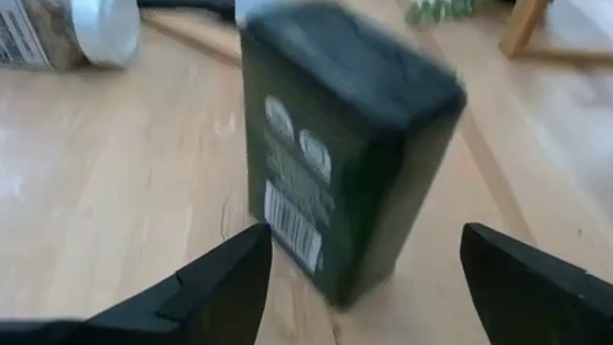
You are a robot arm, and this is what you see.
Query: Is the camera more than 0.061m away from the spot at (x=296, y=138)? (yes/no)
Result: Yes.
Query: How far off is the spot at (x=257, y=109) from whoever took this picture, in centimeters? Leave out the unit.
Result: 11
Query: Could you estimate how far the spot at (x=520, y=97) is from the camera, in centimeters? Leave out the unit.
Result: 24
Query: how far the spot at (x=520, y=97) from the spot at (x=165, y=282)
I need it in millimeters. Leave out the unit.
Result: 237
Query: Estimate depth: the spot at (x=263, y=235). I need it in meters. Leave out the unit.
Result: 0.10
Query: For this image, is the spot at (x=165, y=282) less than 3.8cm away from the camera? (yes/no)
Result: No.
